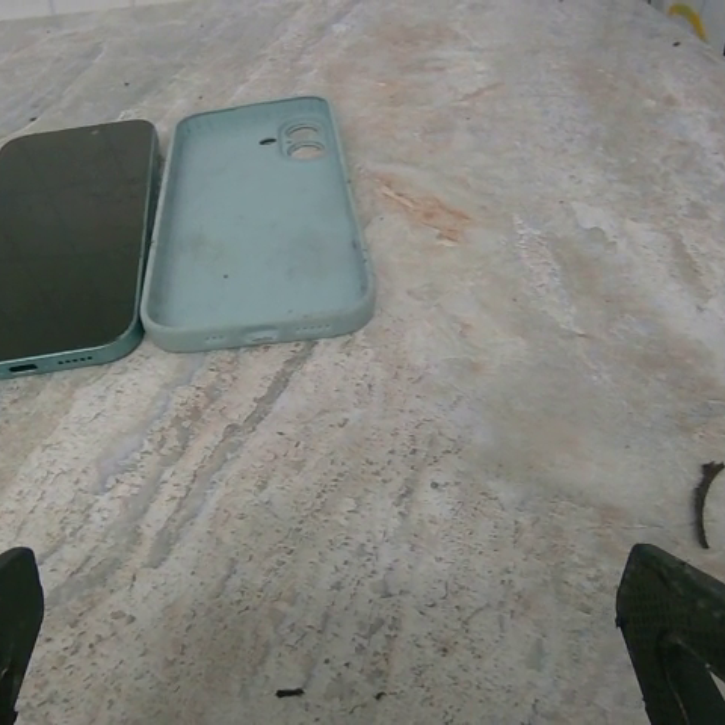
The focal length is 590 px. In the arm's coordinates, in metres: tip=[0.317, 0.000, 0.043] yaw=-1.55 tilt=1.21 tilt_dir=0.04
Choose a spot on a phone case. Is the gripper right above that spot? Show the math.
Phone case: pixel (260, 260)
Spot straight below the gripper: (342, 654)
Offset right in the picture ≈ -0.026 m
Offset up in the picture ≈ 0.134 m
Picture right, in the arm's axes = (cos(yaw), sin(yaw)) = (cos(-1.55), sin(-1.55)) = (0.021, -1.000)
Picture up, in the arm's axes = (-sin(yaw), cos(yaw)) = (1.000, 0.021)
Move = offset right × picture right + offset up × picture up = -0.026 × (0.021, -1.000) + 0.134 × (1.000, 0.021) = (0.133, 0.029) m
Goal = tip + move = (0.317, 0.000) + (0.133, 0.029) = (0.450, 0.029) m
Distance to move = √(0.133² + 0.029²) = 0.136 m
Lined up (within 0.02 m)? 0.136 ≥ 0.02, so no
